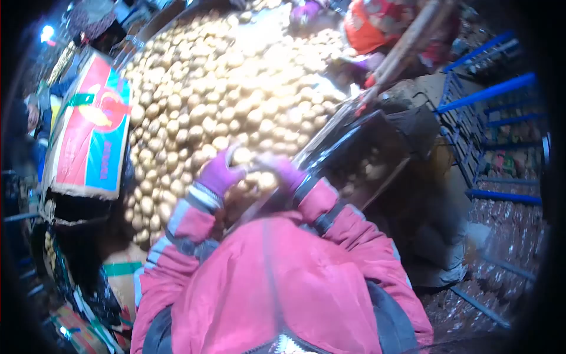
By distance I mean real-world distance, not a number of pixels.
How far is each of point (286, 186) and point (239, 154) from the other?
0.427ft

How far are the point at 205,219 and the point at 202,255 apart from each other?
8.2 centimetres

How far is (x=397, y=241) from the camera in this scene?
2.701 m

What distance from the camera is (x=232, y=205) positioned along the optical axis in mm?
549

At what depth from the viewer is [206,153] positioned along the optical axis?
1.665ft

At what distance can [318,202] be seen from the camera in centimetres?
39.1

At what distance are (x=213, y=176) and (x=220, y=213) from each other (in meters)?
0.241

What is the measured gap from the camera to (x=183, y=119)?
46.7 centimetres

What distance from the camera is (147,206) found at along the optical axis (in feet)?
1.401

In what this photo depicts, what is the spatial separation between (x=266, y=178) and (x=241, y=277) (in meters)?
0.250

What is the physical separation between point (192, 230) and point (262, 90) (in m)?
0.467

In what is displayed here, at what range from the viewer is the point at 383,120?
0.745 m

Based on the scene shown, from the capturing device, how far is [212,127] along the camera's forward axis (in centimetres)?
50.0

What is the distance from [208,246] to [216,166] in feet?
0.544

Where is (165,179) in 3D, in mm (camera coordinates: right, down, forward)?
(-339, -1, 472)

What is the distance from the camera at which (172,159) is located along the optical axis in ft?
1.511

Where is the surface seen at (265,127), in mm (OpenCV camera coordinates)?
(-38, -158, 531)

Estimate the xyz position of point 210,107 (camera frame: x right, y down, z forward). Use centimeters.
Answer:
(-20.7, -21.9, 49.4)
